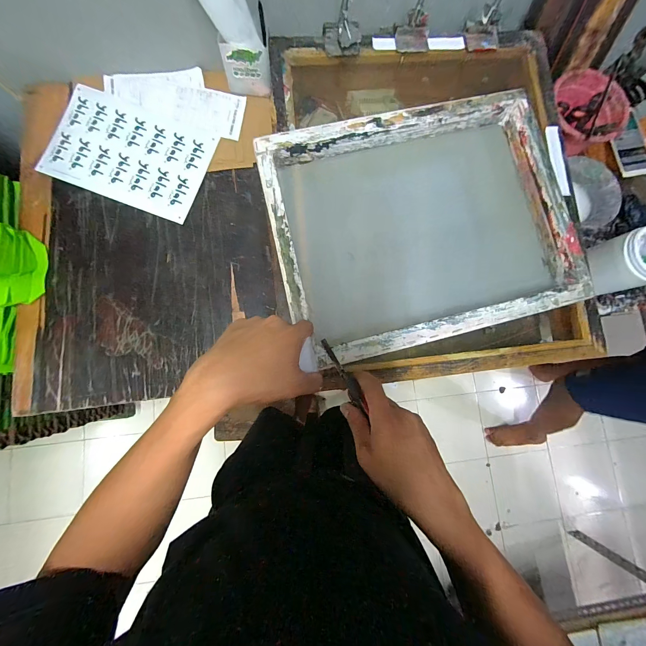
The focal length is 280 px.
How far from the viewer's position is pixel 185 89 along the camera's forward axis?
0.620m

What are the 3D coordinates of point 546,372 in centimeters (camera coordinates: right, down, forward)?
(108.3, 23.9, 136.4)

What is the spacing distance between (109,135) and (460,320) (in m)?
0.788

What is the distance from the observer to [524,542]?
1238mm

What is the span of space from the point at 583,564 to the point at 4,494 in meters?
2.523

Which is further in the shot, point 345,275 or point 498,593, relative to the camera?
point 345,275

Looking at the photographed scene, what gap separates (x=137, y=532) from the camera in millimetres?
247

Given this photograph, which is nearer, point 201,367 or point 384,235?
point 201,367

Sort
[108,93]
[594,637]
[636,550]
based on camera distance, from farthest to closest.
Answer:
1. [636,550]
2. [594,637]
3. [108,93]

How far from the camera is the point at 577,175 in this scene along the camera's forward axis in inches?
24.42

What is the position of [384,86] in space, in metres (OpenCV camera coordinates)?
(0.125, -0.485, 0.578)

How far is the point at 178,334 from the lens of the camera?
55.8cm

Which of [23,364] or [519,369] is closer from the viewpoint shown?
[23,364]

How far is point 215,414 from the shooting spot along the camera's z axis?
238mm

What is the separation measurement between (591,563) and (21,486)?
8.277 ft

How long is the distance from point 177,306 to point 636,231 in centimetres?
86.2

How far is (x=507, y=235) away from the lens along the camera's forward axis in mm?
475

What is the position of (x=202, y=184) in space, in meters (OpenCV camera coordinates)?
(-0.260, -0.299, 0.607)

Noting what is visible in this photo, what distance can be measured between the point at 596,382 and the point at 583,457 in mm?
826

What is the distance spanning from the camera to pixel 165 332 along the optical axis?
561 millimetres

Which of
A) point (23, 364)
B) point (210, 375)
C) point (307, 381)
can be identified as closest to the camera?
point (210, 375)

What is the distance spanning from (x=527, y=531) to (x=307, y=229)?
1.626m

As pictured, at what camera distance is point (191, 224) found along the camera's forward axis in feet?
1.960
